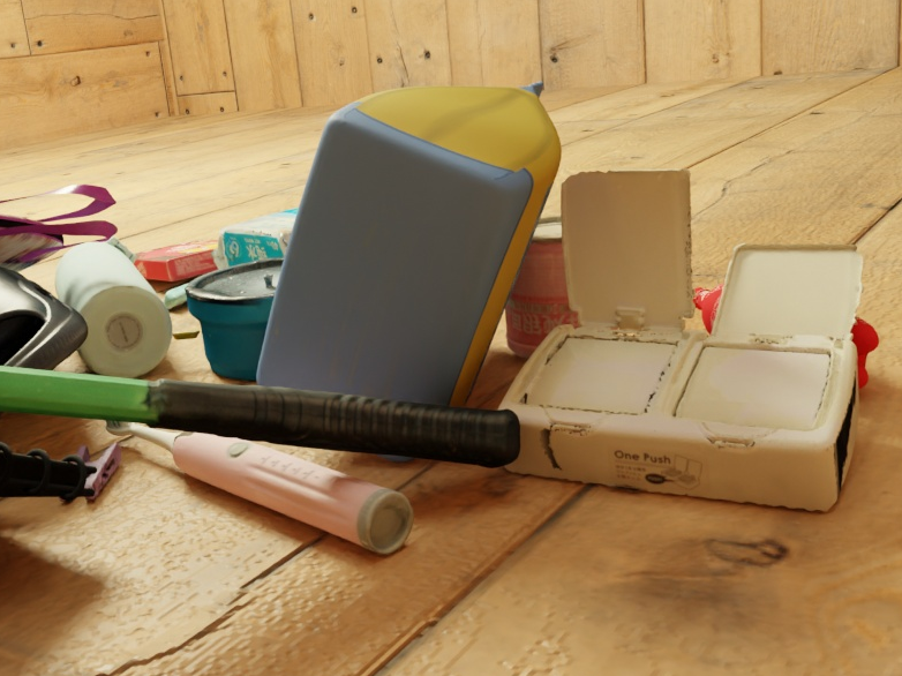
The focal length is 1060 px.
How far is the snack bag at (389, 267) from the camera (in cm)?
56.8
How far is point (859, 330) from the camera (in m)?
0.56
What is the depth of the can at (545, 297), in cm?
64.1
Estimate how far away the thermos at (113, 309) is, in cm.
78.0
